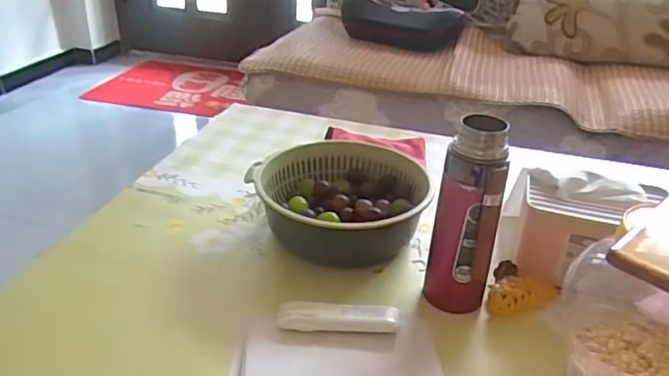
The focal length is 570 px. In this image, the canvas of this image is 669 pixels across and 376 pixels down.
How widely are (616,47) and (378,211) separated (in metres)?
1.28

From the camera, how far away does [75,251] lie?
0.70m

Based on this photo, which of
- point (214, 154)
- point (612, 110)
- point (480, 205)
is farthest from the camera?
point (612, 110)

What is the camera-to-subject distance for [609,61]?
1705mm

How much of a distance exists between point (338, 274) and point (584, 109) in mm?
961

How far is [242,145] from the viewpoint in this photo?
1014 mm

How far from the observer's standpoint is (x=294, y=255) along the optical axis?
28.65 inches

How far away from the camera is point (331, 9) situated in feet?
7.03

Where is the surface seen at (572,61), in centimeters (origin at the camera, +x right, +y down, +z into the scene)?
(71.5, -38.0, 172.9)

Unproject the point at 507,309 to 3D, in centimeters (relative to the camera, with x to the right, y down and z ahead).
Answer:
(18.9, 13.3, 62.4)

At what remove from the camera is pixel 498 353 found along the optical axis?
0.60m

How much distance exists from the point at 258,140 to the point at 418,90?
0.58 meters

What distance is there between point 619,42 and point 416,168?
1.20m

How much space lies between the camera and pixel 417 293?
0.67 meters

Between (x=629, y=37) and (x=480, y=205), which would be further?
(x=629, y=37)

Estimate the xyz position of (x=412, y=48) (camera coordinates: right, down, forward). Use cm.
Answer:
(24.5, -43.7, 180.7)

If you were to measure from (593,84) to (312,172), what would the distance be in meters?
1.08

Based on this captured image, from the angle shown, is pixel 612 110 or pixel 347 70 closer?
pixel 612 110

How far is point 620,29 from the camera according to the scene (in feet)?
5.50

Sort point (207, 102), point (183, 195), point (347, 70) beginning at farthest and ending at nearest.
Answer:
point (207, 102) → point (347, 70) → point (183, 195)

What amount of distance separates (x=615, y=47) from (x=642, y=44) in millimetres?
71

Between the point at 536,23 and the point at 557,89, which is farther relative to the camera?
the point at 536,23

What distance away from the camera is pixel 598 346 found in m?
0.54
